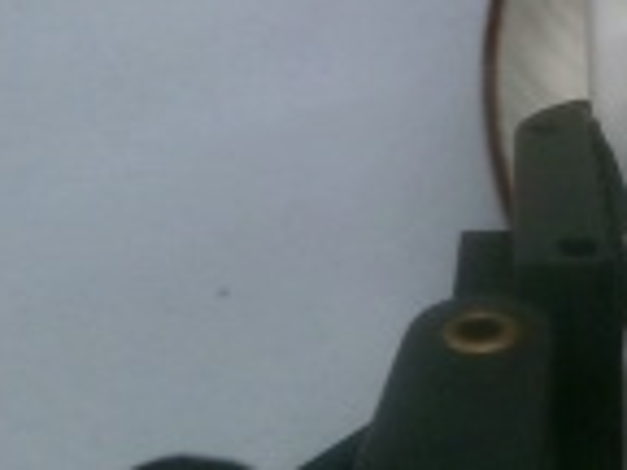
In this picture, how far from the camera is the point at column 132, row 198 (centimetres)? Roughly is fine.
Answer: The point at column 132, row 198 sits about 17 cm away.
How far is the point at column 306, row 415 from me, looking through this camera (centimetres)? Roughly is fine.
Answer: Maybe 15 cm.
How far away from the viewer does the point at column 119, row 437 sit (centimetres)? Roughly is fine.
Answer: The point at column 119, row 437 sits about 15 cm away.
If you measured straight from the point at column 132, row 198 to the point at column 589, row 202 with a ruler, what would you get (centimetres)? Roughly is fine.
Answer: Close to 10 cm.
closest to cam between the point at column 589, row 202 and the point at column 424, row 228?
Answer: The point at column 589, row 202 is the nearer one.
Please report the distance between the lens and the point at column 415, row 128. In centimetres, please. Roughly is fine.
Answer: Maybe 17 cm.
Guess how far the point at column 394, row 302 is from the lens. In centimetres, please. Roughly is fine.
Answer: Roughly 16 cm.
